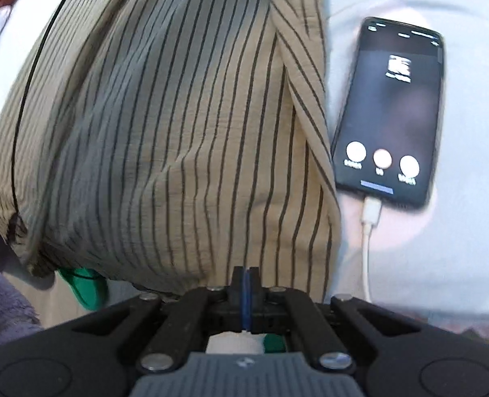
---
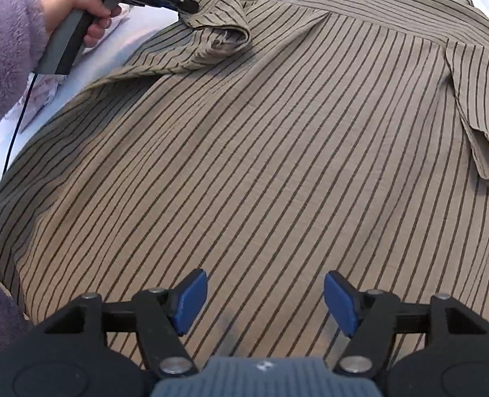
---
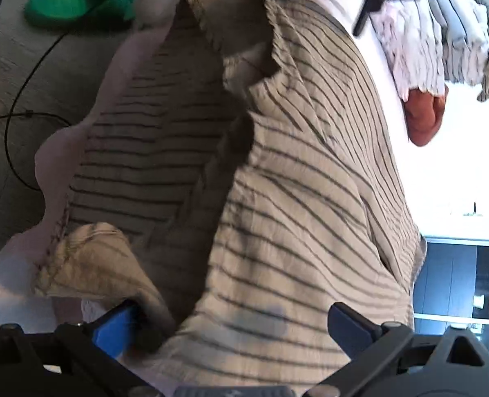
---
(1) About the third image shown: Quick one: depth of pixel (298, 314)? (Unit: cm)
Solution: ~15.0cm
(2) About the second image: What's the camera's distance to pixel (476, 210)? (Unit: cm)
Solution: ~19.5cm
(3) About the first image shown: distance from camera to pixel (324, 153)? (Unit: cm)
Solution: ~19.3cm
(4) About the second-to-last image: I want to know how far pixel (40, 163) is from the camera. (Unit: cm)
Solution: ~30.4cm
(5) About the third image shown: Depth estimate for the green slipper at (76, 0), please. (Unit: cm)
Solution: ~44.8cm
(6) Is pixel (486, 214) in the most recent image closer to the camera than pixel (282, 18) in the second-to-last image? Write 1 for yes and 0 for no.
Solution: 0
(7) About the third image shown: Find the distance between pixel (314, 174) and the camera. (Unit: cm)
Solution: ~16.4cm
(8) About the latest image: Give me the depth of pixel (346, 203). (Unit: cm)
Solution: ~18.9cm
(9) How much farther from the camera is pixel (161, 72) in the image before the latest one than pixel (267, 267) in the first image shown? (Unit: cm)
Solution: 12.4cm
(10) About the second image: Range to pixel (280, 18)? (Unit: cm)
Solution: ~35.9cm
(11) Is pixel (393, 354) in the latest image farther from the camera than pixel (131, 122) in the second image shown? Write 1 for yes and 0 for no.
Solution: 0
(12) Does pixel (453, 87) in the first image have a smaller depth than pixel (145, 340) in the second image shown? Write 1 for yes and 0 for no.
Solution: 0
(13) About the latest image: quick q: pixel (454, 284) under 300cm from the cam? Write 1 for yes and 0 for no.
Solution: 1
